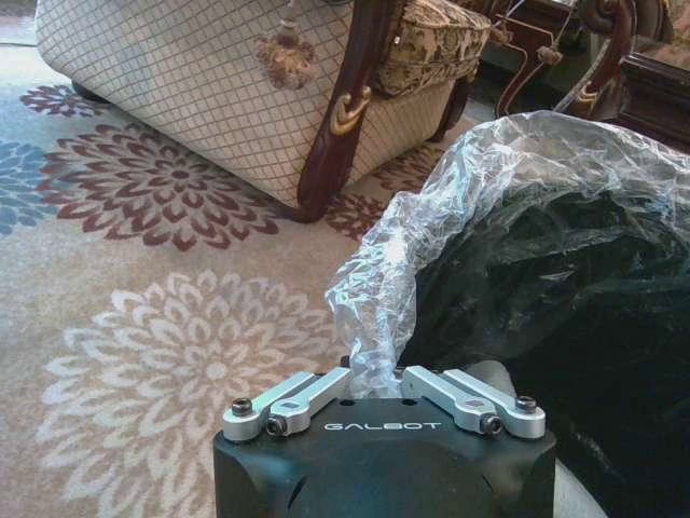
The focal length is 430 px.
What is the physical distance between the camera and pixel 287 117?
0.841 m

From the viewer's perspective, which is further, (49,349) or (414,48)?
(414,48)

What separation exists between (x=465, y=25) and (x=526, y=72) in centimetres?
105.3

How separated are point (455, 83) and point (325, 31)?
0.799 metres

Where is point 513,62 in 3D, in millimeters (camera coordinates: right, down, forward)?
(891, -1085, 2266)

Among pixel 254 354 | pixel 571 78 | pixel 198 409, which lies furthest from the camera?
pixel 571 78

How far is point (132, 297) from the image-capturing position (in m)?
0.715

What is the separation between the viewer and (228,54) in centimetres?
85.9

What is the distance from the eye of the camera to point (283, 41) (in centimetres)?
61.2

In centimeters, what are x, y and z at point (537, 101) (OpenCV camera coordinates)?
(99.5, -85.1, 221.6)

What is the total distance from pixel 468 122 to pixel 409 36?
3.718ft

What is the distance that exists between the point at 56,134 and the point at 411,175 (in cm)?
96.7

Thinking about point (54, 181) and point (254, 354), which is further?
point (54, 181)

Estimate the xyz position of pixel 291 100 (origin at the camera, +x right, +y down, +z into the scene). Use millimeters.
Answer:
(-108, -319, 828)

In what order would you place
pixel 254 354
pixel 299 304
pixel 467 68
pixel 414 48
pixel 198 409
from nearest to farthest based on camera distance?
pixel 198 409 < pixel 254 354 < pixel 299 304 < pixel 414 48 < pixel 467 68

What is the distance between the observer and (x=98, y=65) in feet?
3.429

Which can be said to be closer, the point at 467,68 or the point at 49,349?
the point at 49,349

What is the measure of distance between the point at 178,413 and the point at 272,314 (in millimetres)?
236

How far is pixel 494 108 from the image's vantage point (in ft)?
7.071

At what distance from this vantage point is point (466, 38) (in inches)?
41.57

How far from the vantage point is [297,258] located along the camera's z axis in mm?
903

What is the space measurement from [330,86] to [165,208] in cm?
43.4

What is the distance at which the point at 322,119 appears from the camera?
832 millimetres
